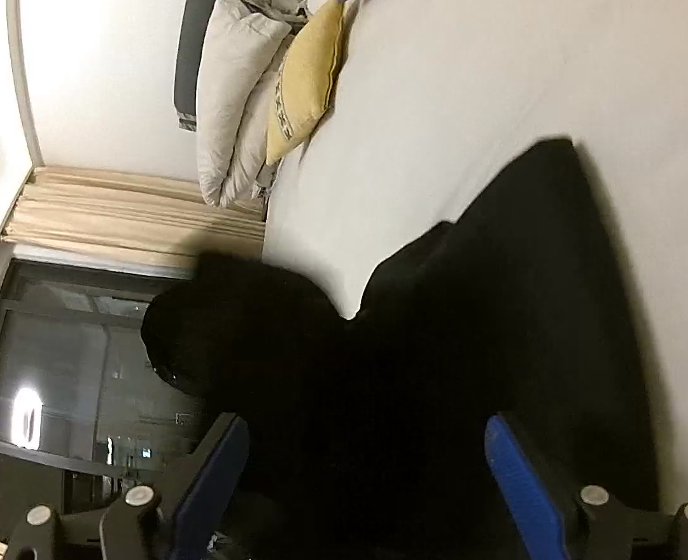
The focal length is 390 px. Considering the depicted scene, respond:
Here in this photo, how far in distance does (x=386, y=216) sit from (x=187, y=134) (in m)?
2.489

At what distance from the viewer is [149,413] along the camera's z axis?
7.118 ft

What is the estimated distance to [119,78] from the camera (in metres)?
1.983

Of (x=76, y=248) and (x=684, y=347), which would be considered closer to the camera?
(x=684, y=347)

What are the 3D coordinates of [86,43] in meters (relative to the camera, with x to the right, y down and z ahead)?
(-1.589, -1.490, 1.721)

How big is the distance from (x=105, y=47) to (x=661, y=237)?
2711 mm

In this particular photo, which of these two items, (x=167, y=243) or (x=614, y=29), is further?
(x=167, y=243)

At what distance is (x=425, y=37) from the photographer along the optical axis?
39.5 cm

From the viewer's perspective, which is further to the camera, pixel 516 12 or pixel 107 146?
pixel 107 146

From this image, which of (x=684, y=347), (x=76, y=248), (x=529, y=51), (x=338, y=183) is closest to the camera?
(x=684, y=347)

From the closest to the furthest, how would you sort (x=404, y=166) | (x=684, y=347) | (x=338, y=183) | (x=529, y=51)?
(x=684, y=347) → (x=529, y=51) → (x=404, y=166) → (x=338, y=183)

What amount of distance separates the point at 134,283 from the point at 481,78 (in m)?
2.502

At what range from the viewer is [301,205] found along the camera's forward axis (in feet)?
3.105

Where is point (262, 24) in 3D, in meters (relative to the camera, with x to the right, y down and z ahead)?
(-0.312, -0.953, 1.228)

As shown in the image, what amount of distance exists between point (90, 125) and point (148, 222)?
913 mm

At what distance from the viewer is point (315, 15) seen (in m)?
0.895

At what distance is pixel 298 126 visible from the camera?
914 millimetres

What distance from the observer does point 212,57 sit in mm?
1370

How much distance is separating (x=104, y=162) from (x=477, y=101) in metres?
3.001

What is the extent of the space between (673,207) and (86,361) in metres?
2.759

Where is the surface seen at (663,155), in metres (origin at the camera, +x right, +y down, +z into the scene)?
(0.132, -0.057, 0.120)

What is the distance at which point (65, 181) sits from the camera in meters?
2.236

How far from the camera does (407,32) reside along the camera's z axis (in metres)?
0.455
